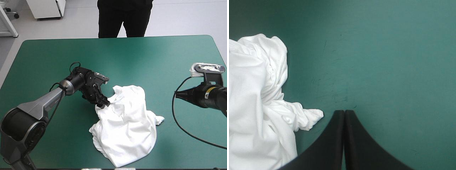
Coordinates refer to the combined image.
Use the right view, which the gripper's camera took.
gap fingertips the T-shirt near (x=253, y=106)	241 mm.
